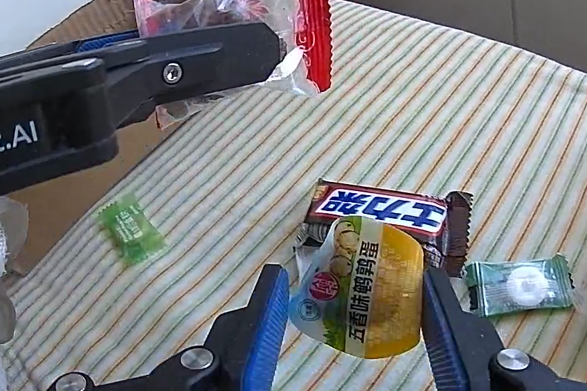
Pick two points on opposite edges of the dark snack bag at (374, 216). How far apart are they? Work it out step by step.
Physical size ≈ 7.1 cm
Endpoints: (310, 203), (468, 235)
Size in the image = √((468 - 310)² + (235 - 203)²) = 161 px
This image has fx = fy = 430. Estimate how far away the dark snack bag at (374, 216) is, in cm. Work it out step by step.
Distance from the camera = focal length × physical size / size in the image = 430 × 7.1 / 161 = 19.0 cm
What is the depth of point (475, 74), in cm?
26.1
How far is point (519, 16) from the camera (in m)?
0.580
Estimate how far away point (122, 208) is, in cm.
22.3
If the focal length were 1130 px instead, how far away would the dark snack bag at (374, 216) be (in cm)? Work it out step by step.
Distance from the camera = focal length × physical size / size in the image = 1130 × 7.1 / 161 = 49.8 cm
